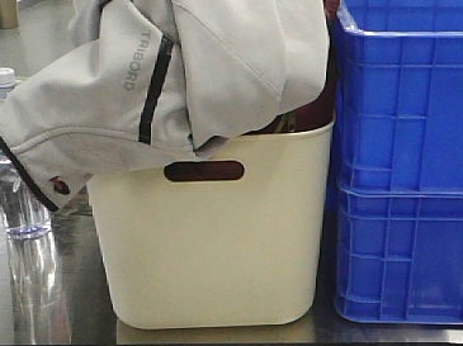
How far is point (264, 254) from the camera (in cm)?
64.2
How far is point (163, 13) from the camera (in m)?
0.475
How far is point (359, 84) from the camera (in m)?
0.588
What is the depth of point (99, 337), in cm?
68.7
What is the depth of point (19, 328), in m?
0.701
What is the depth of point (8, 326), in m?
0.703
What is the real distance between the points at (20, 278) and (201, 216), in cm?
32.0
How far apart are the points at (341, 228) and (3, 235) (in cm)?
51.5
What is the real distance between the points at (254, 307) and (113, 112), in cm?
28.5
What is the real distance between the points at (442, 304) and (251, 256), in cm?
21.9
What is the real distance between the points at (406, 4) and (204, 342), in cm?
51.5
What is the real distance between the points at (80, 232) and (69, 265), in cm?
8.4
